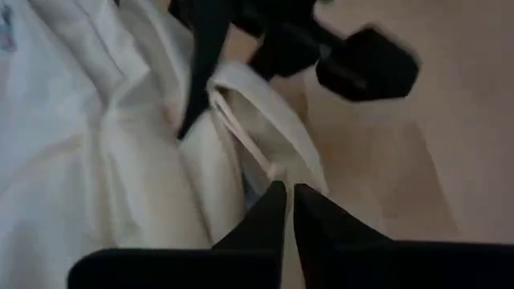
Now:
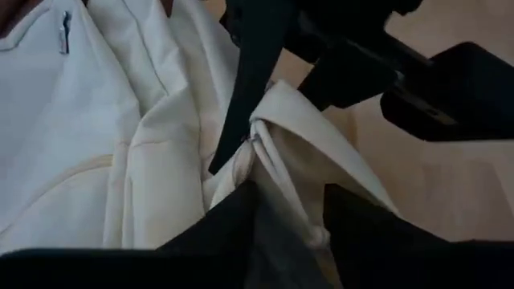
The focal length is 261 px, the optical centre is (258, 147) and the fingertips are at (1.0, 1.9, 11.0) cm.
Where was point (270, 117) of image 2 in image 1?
[224, 84]
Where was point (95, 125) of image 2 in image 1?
[57, 113]
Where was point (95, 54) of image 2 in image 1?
[47, 48]
